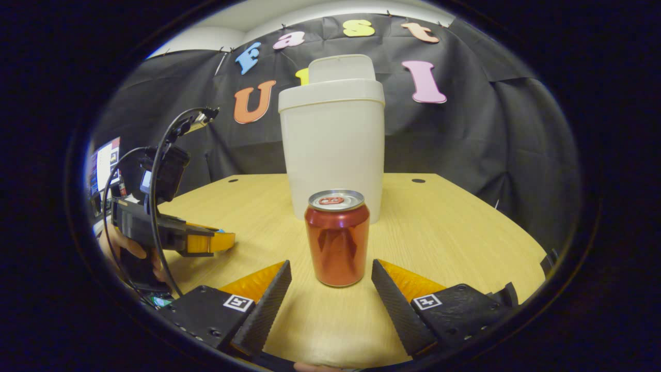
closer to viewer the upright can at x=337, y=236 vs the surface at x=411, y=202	upright can at x=337, y=236
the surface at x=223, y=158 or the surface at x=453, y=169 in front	surface at x=453, y=169
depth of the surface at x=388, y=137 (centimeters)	65.2
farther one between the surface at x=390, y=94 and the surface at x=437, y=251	surface at x=390, y=94
